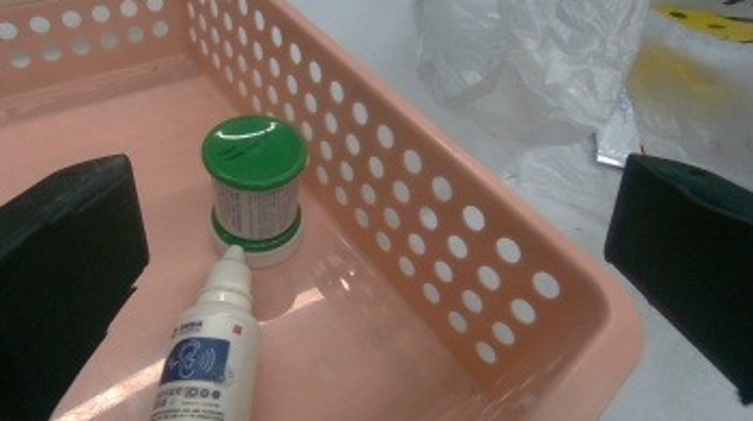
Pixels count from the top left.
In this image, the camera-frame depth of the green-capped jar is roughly 17 cm.
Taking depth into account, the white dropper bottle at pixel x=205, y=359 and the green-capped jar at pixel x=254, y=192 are 6 cm apart.
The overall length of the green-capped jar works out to 6 cm.
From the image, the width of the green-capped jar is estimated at 3 cm.
